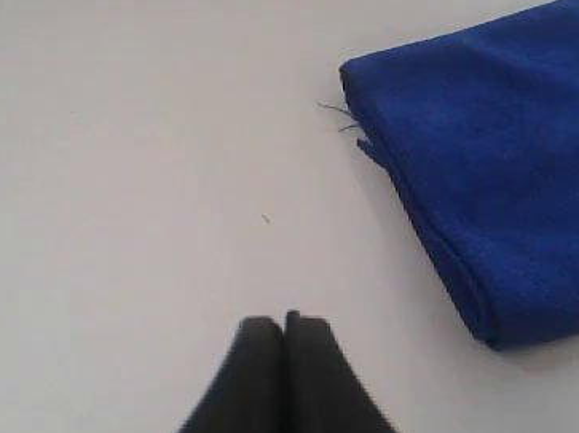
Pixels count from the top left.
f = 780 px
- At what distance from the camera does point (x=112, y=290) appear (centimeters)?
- 37.1cm.
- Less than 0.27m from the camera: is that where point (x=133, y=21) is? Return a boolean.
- False
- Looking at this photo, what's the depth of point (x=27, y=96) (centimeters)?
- 44.5cm.
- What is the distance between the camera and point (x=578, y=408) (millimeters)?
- 333mm.
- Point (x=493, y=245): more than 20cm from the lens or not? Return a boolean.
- True
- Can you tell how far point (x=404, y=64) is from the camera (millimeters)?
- 425mm.
